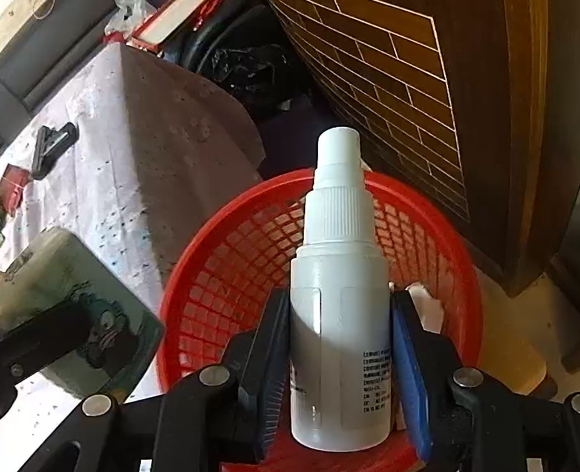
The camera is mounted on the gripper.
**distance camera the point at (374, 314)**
Approximately 103mm.

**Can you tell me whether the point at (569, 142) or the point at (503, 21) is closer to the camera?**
The point at (503, 21).

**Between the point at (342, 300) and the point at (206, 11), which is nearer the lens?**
The point at (342, 300).

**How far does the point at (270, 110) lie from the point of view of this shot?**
Approximately 1052mm.

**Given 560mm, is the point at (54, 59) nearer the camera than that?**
No.

